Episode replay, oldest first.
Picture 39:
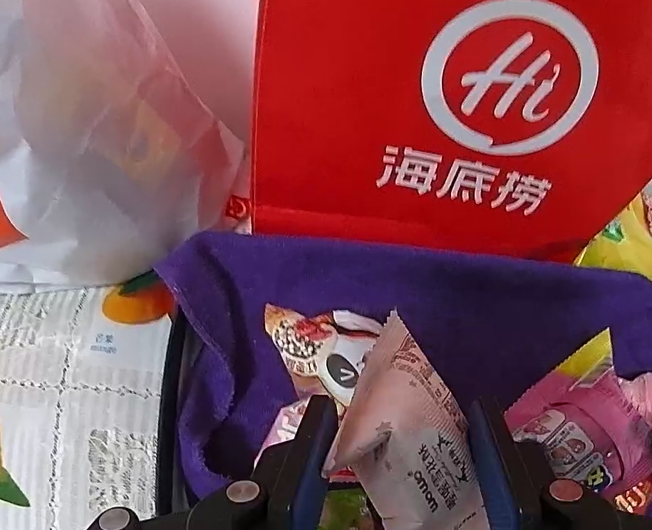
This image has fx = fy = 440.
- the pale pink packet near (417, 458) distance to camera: 104 mm
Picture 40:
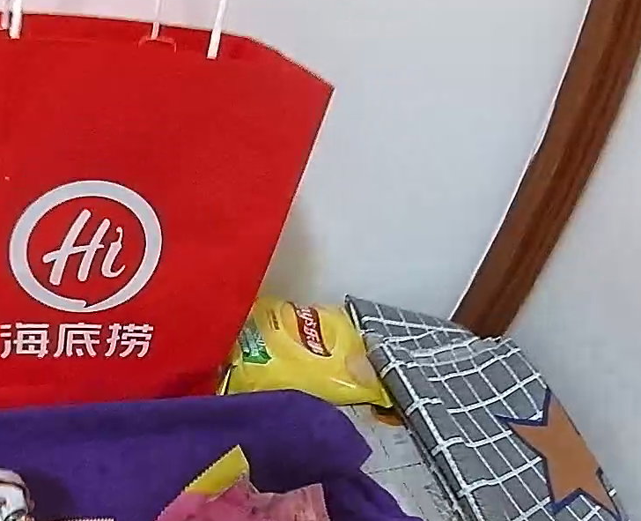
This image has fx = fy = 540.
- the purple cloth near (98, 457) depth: 324 mm
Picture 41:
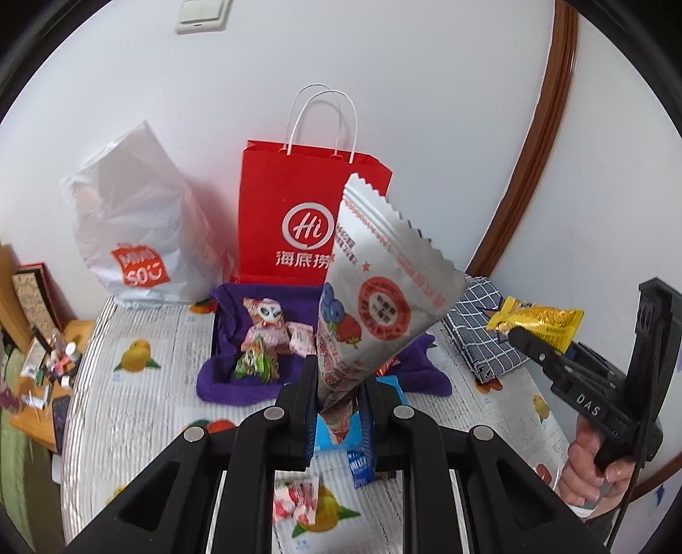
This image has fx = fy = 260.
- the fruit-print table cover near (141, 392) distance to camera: 279 mm
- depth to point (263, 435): 65 mm
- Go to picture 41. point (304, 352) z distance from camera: 389 mm
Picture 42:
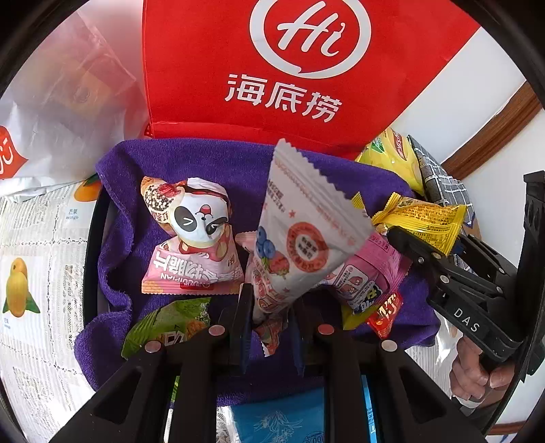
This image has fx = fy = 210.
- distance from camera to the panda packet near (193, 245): 112 mm
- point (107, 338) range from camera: 99 mm
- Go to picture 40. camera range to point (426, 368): 563 mm
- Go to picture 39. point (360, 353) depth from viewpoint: 181 mm
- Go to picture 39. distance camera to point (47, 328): 231 mm
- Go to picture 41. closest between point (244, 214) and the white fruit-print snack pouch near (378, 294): the white fruit-print snack pouch near (378, 294)
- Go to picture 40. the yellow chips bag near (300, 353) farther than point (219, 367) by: 88 mm
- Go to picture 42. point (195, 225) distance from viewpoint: 111 mm
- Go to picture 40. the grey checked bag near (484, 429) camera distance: 525 mm
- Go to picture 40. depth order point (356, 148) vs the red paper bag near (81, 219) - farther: point (356, 148)
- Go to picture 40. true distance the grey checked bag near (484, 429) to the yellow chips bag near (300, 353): 221 mm
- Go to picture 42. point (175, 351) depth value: 68 mm
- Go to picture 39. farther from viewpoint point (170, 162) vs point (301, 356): point (170, 162)
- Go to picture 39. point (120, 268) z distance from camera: 235 mm
